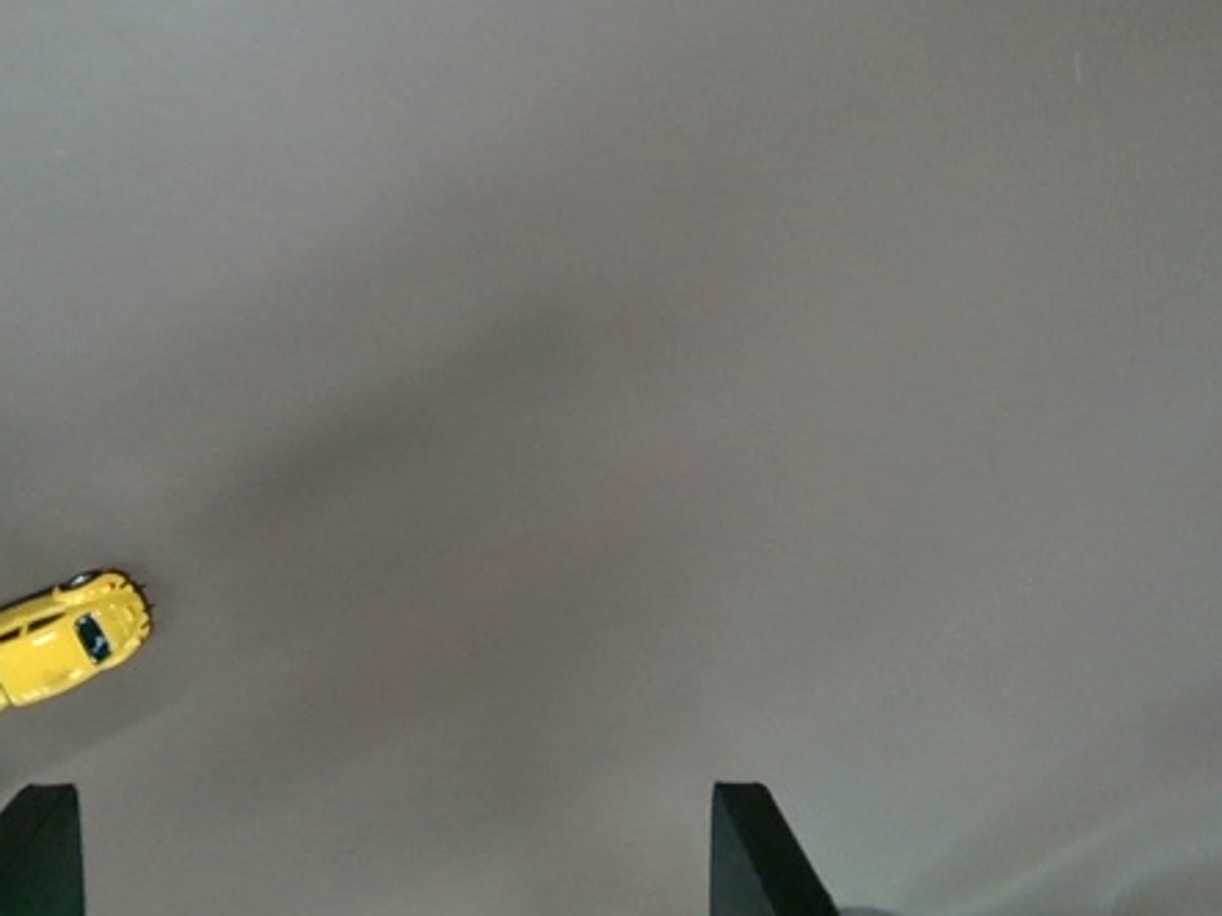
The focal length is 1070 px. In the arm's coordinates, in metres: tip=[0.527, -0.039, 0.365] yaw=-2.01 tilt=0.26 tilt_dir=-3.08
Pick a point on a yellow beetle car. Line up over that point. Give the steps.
Yellow beetle car: pixel (37, 646)
Going straight down, the gripper lands at: (343, 290)
Gap right in the image ≈ -0.153 m
Gap up in the image ≈ -0.155 m
Image right, in the arm's axes = (cos(yaw), sin(yaw)) = (cos(-2.01), sin(-2.01)) = (-0.425, -0.905)
Image up, in the arm's axes = (-sin(yaw), cos(yaw)) = (0.905, -0.425)
Move = gap right · image right + gap up · image up = -0.153 · (-0.425, -0.905) + (-0.155) · (0.905, -0.425) = (-0.075, 0.204) m
Goal = tip + move = (0.527, -0.039) + (-0.075, 0.204) = (0.452, 0.165) m
Distance to move = √((-0.075)² + 0.204²) = 0.217 m
Already lined up (within 0.02 m)? 0.217 ≥ 0.02, so no
